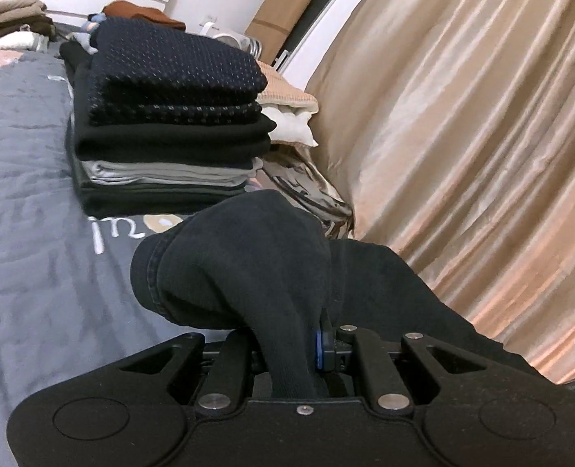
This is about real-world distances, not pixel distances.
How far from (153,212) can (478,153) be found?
94.8 centimetres

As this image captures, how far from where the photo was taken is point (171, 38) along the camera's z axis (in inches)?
12.35

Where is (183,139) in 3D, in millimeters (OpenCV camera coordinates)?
(-129, -115, 350)

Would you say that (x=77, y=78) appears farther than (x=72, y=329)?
Yes

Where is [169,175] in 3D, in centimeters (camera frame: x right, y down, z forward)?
(-15.4, -7.5, 37.3)

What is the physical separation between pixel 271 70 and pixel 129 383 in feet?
5.081

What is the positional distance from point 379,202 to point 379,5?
35.45 inches

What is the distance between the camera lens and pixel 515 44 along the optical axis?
68.1cm

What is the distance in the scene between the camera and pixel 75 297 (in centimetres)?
22.4

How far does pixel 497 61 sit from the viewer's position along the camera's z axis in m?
0.746

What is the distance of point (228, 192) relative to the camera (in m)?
0.457

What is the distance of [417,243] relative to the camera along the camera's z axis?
1.031m

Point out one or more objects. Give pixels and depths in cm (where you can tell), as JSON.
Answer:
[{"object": "grey quilted bed", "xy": [23, 264]}, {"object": "tan curtain", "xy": [481, 134], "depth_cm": 81.0}, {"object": "black garment", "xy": [248, 273]}]

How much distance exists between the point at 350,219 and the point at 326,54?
2.609ft

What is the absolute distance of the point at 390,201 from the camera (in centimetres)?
109.1

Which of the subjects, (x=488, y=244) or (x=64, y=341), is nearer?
(x=64, y=341)

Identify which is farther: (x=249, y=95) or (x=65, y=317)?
(x=249, y=95)

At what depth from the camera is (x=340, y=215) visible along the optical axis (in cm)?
117.1
